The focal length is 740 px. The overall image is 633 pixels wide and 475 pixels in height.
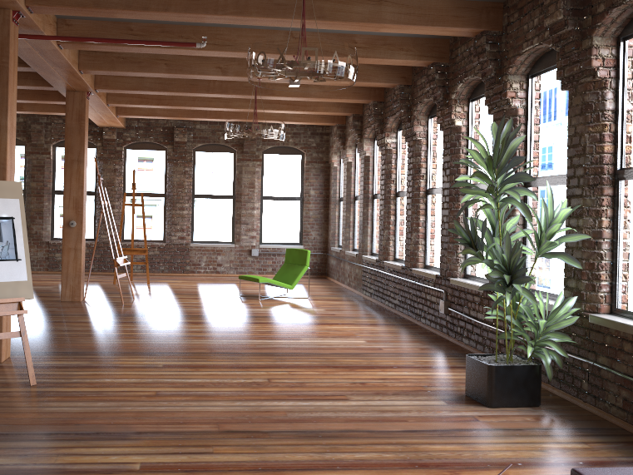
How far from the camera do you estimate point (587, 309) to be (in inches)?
218

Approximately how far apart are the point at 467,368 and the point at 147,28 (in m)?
4.89

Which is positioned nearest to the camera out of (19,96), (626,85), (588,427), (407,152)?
(588,427)

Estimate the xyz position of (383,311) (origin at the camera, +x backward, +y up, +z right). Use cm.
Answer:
(-1066, -106, 95)

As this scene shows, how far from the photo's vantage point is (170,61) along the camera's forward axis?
30.6 feet

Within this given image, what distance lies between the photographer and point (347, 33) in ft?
26.9

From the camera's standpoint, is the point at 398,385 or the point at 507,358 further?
the point at 398,385

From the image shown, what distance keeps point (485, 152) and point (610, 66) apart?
1121 mm

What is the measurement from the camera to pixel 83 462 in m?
3.93

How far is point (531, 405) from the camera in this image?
5.46m

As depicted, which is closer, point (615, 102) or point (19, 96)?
point (615, 102)

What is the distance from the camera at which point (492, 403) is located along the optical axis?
539cm

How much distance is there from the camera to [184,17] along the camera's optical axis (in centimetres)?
661

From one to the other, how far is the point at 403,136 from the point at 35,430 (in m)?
6.98

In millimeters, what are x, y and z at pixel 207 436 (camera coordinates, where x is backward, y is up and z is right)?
(-4467, -1201, -660)

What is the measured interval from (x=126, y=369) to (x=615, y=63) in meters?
4.54

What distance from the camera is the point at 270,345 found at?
25.0 feet

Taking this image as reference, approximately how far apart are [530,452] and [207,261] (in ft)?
39.0

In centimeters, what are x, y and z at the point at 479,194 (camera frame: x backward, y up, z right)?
(-537, 31, 117)

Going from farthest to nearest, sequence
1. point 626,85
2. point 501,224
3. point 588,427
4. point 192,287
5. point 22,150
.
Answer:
point 22,150 → point 192,287 → point 501,224 → point 626,85 → point 588,427

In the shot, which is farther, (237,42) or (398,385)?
(237,42)

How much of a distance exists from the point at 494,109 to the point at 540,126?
0.65 m

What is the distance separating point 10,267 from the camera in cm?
559
